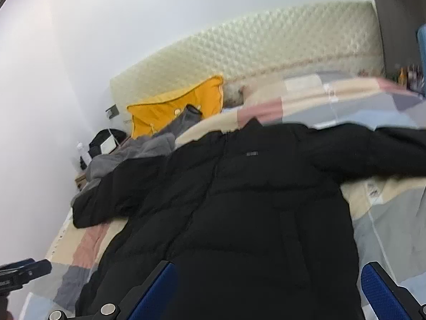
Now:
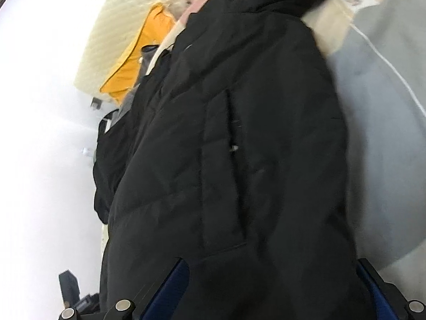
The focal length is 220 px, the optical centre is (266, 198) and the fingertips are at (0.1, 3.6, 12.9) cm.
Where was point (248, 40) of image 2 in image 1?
[310, 187]
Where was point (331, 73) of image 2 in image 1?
[353, 231]
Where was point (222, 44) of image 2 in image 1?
[295, 179]
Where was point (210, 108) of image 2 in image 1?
[283, 217]
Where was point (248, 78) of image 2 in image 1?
[309, 211]
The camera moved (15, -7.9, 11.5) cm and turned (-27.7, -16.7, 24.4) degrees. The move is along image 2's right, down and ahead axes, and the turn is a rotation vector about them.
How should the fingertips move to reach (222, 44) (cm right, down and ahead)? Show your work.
Match in image 1: (295, 179)
Lens distortion: too large to triangulate
Estimated depth ≈ 19.5 cm
Right of the camera ≈ -5.0 cm
Down from the camera ≈ -17.1 cm
Offset = (right, down, depth) - fingertips = (-5.0, -17.1, 19.5) - (0.1, 3.6, 12.9) = (-5.1, -20.7, 6.6) cm
Between the fingers? no
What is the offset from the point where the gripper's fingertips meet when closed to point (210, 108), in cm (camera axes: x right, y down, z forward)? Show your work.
Match in image 1: (283, 217)
Lens distortion: large, but it mostly cancels out here
With the camera's turn undone = (283, 217) rotated by (27.7, 16.7, -24.4) degrees = (337, 79)
Disparity in x = 337 - 210 = 127 px
Pixels from centre = 337 - 266 = 71 px
Depth = (focal length · move right - pixels from centre · move ahead) / disparity = (220 · 15 - 71 · 11.5) / 127 = (3300 - 816.5) / 127 = 2483.5 / 127 = 19.6 cm
Right of the camera ≈ -5.5 cm
Down from the camera ≈ -8.7 cm
Offset = (right, down, depth) - fingertips = (-5.5, -8.7, 19.6) - (0.1, 3.6, 12.9) = (-5.6, -12.3, 6.7) cm
Between the fingers? no
